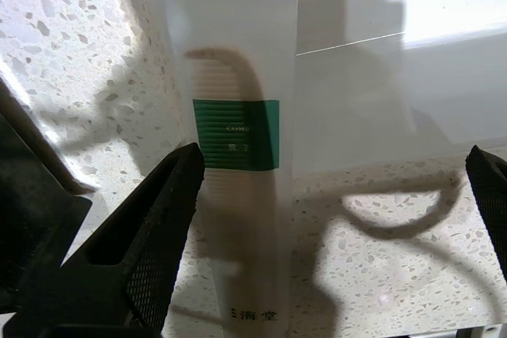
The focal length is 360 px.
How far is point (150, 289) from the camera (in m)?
0.089
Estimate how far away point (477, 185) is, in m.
0.128
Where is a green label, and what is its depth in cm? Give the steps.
Position in the image: (238, 124)
Edge pixels: (198, 135), (278, 135)
Span in the image = 278 - 198 = 80 px
Real span ≈ 2.9 cm
Depth = focal length × real span / span in the image = 360 × 2.9 / 80 = 13.1 cm
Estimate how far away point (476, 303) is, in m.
0.214
